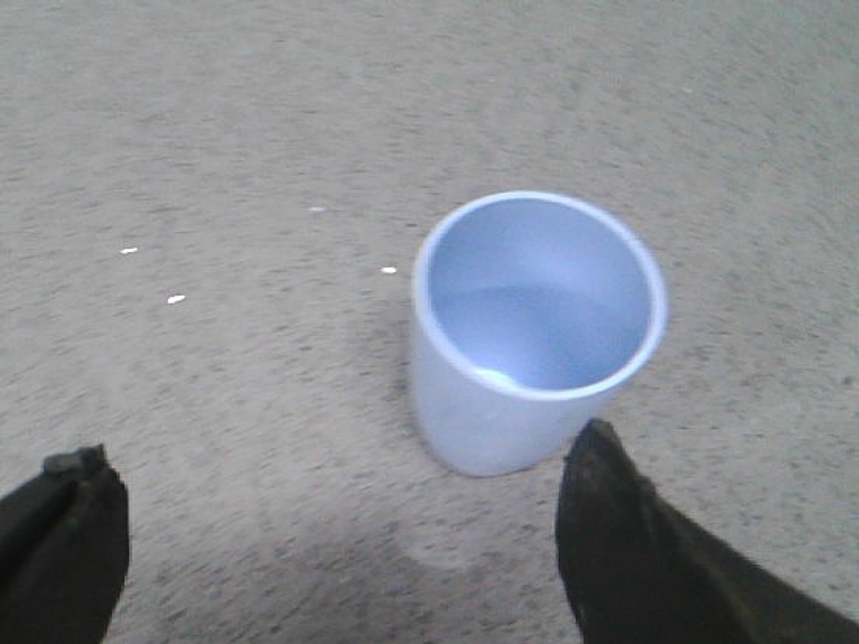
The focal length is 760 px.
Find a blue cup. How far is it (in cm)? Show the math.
Position in the image: (542, 304)
Edges: (418, 418), (616, 220)
Size in pixels = √((616 − 418)² + (418 − 220)²) = 280 px
Real size ≈ 10.0 cm
Depth = focal length × real size ÷ size in pixels = 760 × 10.0 ÷ 280 = 27.1 cm
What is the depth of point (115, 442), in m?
0.33
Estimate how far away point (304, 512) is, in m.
0.31
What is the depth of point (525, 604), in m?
0.29
